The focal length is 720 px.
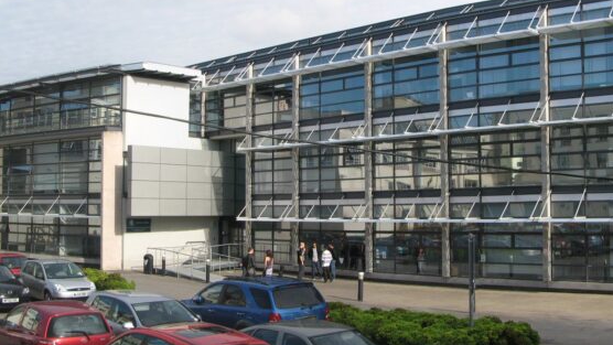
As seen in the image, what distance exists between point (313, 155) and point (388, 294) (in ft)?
33.8

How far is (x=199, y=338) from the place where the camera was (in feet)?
32.6

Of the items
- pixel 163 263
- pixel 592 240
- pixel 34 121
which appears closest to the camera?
pixel 592 240

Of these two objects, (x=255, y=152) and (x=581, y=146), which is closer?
(x=581, y=146)

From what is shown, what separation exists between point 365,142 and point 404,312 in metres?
16.1

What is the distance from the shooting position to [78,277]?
2467cm

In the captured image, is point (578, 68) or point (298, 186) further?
point (298, 186)

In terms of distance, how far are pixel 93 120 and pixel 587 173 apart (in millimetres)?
25590

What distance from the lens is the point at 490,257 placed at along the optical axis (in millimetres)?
29644

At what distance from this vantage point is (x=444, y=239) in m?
30.5

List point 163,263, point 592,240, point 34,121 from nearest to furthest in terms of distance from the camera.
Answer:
point 592,240 → point 163,263 → point 34,121

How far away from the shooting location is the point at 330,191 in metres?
35.4

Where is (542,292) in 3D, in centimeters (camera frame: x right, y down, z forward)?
(893, 454, 2756)

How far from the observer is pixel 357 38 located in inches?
1338

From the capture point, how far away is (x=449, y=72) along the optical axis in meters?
30.8

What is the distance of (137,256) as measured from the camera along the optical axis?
38610mm

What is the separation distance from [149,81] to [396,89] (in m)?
14.5

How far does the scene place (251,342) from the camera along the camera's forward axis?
996cm

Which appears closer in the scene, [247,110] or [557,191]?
[557,191]

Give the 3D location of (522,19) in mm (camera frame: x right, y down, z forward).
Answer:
(8577, -6100, 28714)

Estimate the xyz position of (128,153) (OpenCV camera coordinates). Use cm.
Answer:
(-926, -98, 3752)

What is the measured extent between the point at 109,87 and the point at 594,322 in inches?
1115

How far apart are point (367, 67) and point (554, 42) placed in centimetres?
873
